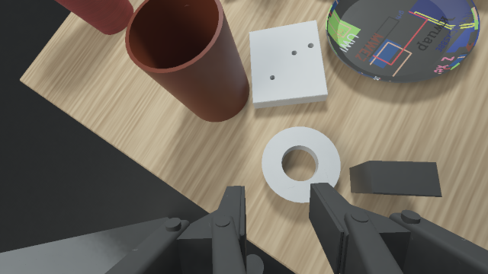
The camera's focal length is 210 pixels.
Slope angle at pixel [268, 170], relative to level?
0 deg
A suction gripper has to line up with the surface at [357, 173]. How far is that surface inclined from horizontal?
90 deg
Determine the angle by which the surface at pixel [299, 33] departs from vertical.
90 deg
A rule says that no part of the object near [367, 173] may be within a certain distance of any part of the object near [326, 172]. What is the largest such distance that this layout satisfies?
1 centimeter
